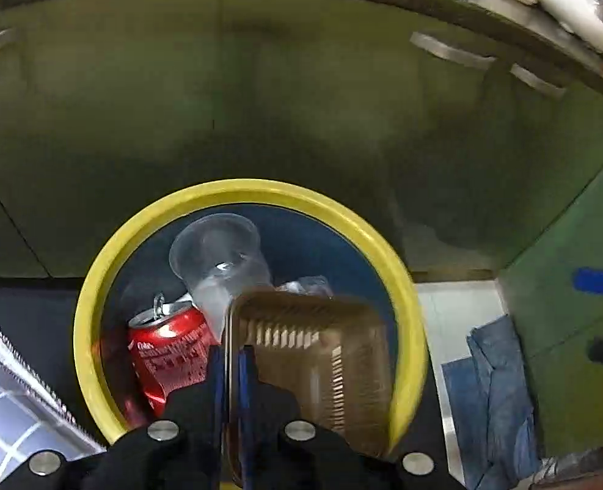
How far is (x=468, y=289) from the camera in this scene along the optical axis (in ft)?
3.759

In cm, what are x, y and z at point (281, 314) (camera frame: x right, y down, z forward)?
(-0.7, 2.5, 13.2)

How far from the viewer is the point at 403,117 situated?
533 millimetres

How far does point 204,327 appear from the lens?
26.0cm

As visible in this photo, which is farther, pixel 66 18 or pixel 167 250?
pixel 66 18

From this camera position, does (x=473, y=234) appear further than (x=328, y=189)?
Yes

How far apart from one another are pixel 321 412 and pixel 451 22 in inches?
18.78

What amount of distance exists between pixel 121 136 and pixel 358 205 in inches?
17.18

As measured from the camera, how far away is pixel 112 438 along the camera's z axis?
0.547ft

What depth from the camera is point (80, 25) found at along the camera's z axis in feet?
1.049

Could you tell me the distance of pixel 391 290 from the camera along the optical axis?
273 mm

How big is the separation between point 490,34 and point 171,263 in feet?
1.624

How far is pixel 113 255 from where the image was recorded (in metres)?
0.230

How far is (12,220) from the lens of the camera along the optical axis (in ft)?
1.852

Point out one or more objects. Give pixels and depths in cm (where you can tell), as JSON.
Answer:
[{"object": "red can", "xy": [171, 349], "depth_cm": 24.8}, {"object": "brown plastic tray", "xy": [312, 355], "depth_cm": 13.5}, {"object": "blue cloth", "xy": [495, 398], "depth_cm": 93.4}, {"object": "yellow-rimmed trash bin", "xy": [251, 187], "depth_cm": 28.8}, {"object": "clear cup", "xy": [217, 257]}]

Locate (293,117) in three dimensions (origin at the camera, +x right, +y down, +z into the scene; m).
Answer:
(-0.007, -0.178, 0.508)

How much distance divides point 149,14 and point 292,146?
0.286m

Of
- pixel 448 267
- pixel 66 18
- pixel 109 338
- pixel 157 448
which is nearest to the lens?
pixel 157 448
